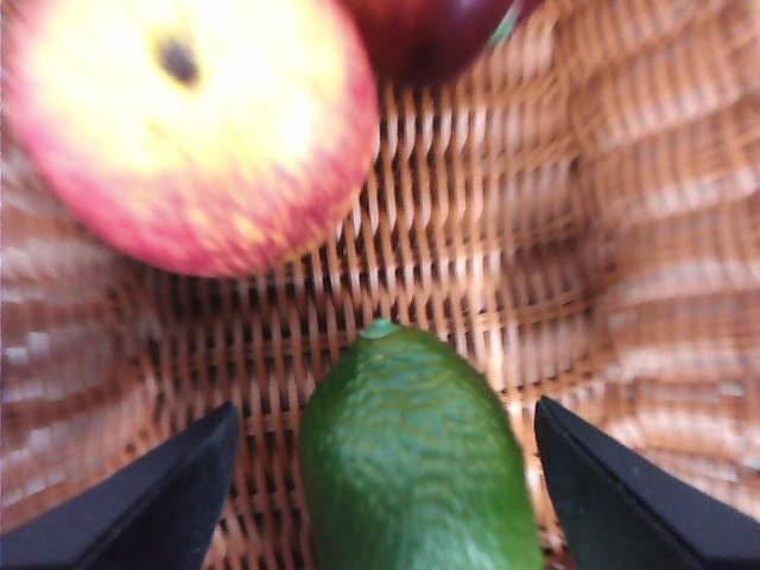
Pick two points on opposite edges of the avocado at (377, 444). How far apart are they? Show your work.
True size ≈ 4.9 cm
Edge pixels: (301, 444), (518, 444)
Size in pixels = 518 - 301 = 217 px
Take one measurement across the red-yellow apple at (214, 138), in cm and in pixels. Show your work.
True size ≈ 6.7 cm
Edge pixels: (20, 138), (375, 138)
Size in pixels = 375 - 20 = 355 px
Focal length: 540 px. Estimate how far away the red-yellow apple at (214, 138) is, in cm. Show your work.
Depth = focal length × true size / size in pixels = 540 × 6.7 / 355 = 10.2 cm
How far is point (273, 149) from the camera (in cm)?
9.9
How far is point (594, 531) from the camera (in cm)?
9.5
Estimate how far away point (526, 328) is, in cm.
16.5
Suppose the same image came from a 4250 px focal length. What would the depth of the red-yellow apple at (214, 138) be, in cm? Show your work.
Depth = focal length × true size / size in pixels = 4250 × 6.7 / 355 = 80.2 cm
